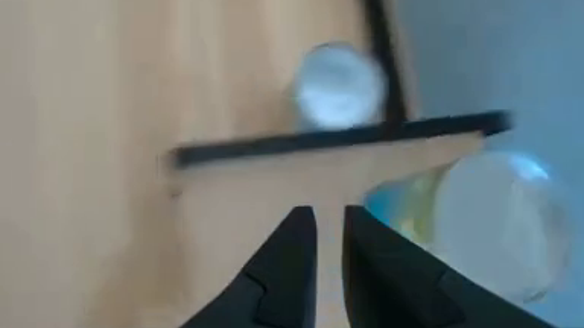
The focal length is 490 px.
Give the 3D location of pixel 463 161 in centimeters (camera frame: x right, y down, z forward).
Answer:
(7.5, -0.1, 21.9)

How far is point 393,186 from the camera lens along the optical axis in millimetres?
270

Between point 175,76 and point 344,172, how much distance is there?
0.211m

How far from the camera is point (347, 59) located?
1.228 feet

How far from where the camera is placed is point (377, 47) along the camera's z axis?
476 millimetres

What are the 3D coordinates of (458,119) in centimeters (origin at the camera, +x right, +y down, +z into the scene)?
(9.7, -2.6, 29.2)

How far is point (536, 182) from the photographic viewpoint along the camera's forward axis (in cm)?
22.1

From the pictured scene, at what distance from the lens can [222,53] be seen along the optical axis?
0.453 metres

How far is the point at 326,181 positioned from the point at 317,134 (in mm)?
39

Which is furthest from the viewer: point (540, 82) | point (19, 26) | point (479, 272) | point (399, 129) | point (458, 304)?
point (540, 82)

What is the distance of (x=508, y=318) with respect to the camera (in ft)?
0.203

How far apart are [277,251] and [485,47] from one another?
1.519m

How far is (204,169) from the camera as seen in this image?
0.930 feet

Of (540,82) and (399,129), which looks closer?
(399,129)

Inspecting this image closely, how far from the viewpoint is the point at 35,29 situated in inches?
16.63

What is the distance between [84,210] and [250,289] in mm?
379

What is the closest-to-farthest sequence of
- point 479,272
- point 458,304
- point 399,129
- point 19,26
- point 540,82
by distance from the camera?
point 458,304
point 479,272
point 399,129
point 19,26
point 540,82

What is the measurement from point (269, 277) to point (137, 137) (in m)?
0.379

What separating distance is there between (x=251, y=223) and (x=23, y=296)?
22.6 centimetres

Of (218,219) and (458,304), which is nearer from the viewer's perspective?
(458,304)

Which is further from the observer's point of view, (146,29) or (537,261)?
(146,29)

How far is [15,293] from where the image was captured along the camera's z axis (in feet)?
1.272

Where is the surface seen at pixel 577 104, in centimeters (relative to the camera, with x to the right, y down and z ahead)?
(84.8, -17.9, 148.3)
